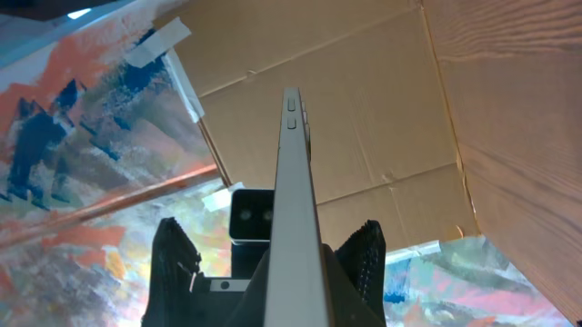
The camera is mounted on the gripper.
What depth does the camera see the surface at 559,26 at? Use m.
The depth is 0.308 metres.
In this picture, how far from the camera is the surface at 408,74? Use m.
Roughly 0.686 metres.
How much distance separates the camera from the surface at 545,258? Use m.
Approximately 0.487 metres.
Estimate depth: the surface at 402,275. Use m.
Approximately 0.846 metres.
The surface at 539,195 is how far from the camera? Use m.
It's roughly 0.441 metres from the lens.
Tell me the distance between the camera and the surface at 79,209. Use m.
Maybe 0.907 metres.
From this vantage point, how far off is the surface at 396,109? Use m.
0.713 metres.
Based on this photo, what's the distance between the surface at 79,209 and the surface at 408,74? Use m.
About 1.017 metres apart.
